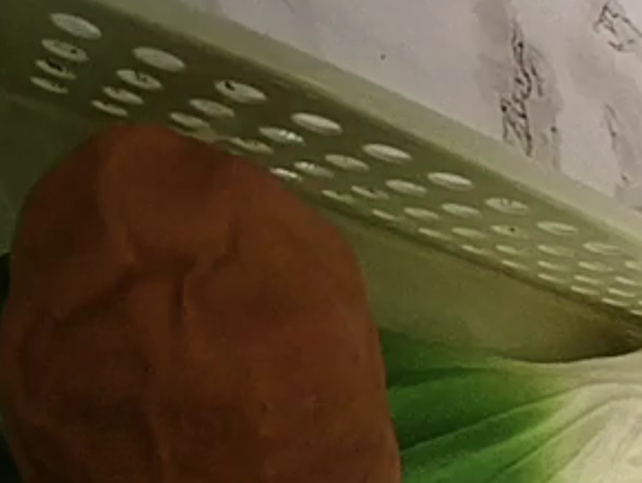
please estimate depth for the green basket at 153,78 Estimated at 13.0 centimeters.
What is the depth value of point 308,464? Close to 9.7 centimeters.
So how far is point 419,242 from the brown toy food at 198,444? Around 12.9 centimeters, point to point.
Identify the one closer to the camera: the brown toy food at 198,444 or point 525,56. The brown toy food at 198,444 is the nearer one.
